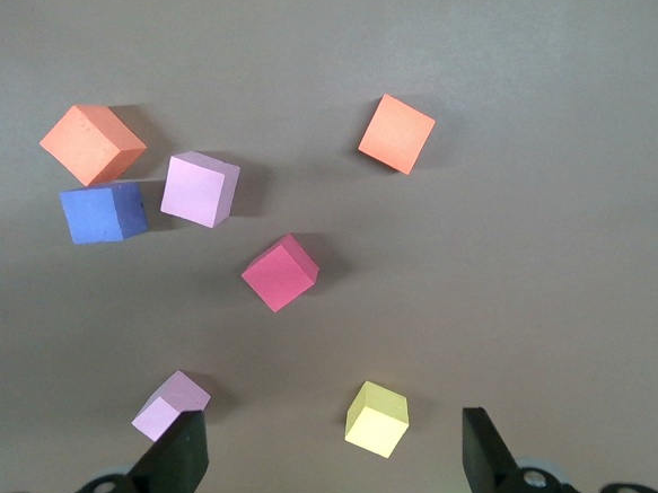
> Where's the yellow block located at x=377, y=419 relative to the claw, left or right?
Right.
> Along the approach axis, how far is the yellow block located at x=377, y=419 ahead of the jaws (mm)?
Approx. 375 mm.
